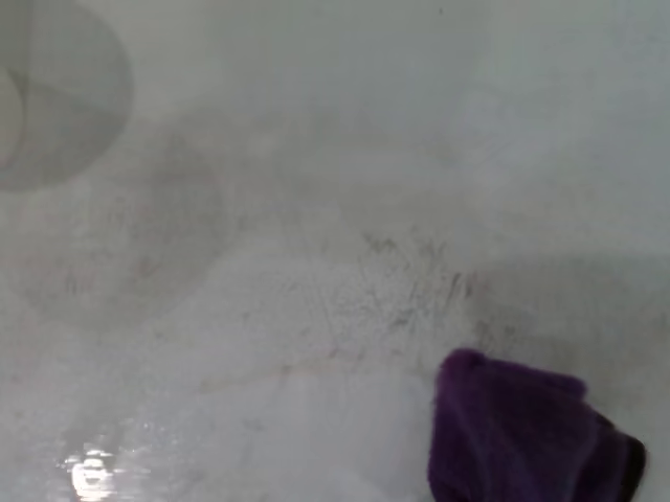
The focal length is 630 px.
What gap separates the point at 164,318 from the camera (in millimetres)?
207

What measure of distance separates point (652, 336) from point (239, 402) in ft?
0.468

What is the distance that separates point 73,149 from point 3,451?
9.9cm

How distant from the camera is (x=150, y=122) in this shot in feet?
0.728

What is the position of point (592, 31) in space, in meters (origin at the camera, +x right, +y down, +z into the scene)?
(0.096, -0.085, 0.247)

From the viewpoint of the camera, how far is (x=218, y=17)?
233 mm

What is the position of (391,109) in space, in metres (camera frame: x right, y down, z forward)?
(0.018, -0.052, 0.231)

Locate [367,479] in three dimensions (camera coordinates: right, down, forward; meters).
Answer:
(0.008, 0.072, 0.201)

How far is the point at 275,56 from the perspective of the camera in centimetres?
23.2

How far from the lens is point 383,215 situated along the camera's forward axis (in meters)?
0.222

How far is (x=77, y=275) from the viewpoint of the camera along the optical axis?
0.682ft

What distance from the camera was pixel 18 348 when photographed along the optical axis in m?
0.201

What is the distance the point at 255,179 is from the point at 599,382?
0.136 meters

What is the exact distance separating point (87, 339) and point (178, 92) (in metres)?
0.090

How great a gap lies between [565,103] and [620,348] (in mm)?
92

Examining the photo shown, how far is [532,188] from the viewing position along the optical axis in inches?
9.02

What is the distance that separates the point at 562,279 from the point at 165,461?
0.145 m

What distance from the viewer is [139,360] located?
8.01 inches
